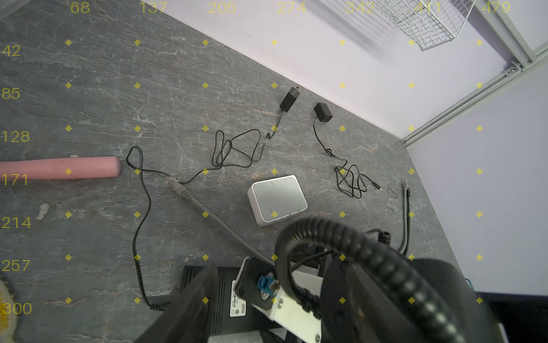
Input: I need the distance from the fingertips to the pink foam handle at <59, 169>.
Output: Measured from the fingertips, the pink foam handle at <59, 169> is 11.0 in away.
